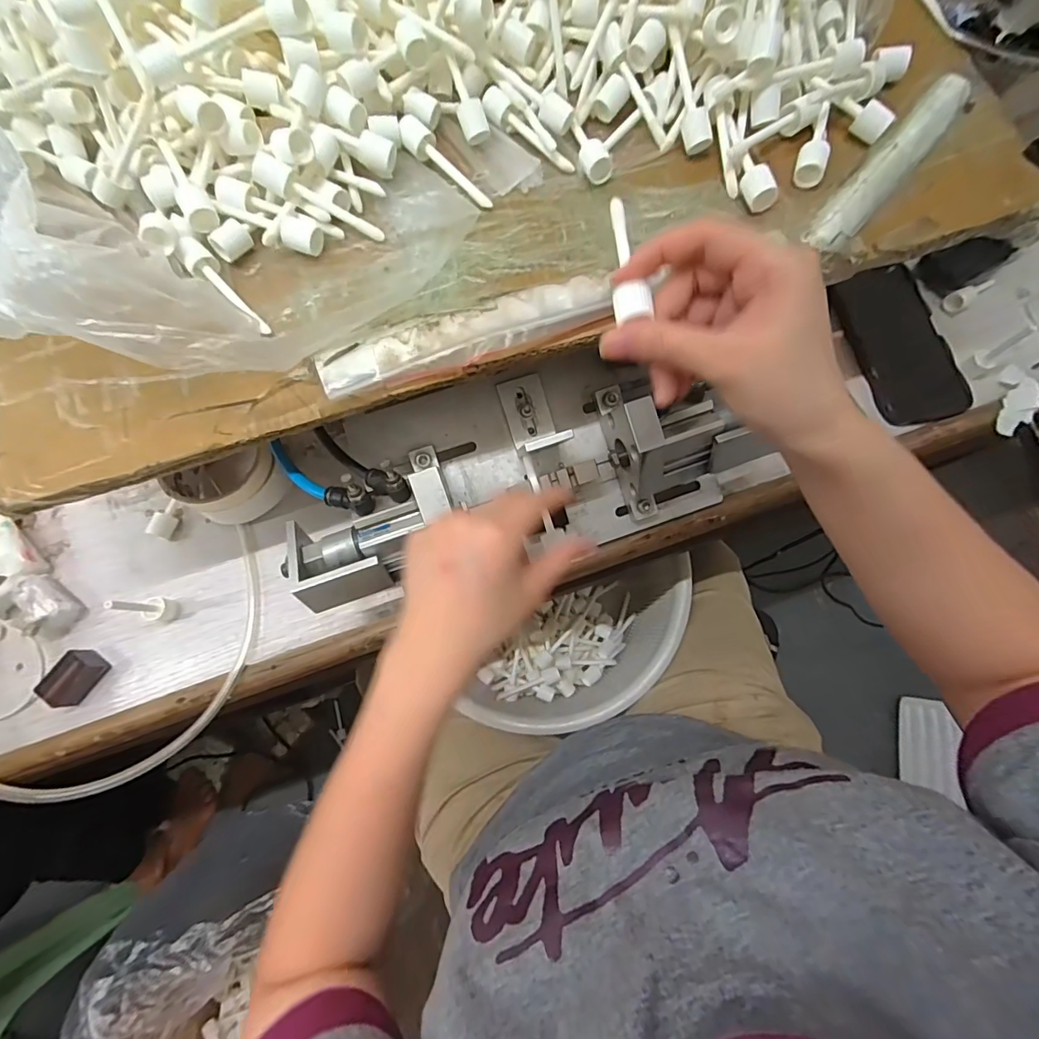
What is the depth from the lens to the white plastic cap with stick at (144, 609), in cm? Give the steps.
Edge pixels: (103, 606), (181, 611)
True span parallel to the image plane ≈ 6.1 cm
Span in the image = sqrt((181 - 103)^2 + (611 - 606)^2) = 78 px
Focal length ≈ 490 px
Distance = focal length * true span / span in the image = 490 * 6.1 / 78 = 38.3 cm
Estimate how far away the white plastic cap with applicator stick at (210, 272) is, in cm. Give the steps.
Edge pixels: (178, 241), (272, 334)
True span parallel to the image plane ≈ 8.5 cm
Span in the image = sqrt((272 - 178)^2 + (334 - 241)^2) = 132 px
Distance = focal length * true span / span in the image = 490 * 8.5 / 132 = 31.6 cm
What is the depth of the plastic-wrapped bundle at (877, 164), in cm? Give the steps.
Edge pixels: (965, 77), (814, 248)
True span parallel to the image plane ≈ 15.1 cm
Span in the image = sqrt((965 - 814)^2 + (248 - 77)^2) = 228 px
Distance = focal length * true span / span in the image = 490 * 15.1 / 228 = 32.5 cm
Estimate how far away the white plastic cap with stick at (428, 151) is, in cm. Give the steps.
Edge pixels: (400, 119), (488, 209)
True span parallel to the image plane ≈ 8.6 cm
Span in the image = sqrt((488 - 400)^2 + (209 - 119)^2) = 126 px
Distance = focal length * true span / span in the image = 490 * 8.6 / 126 = 33.4 cm
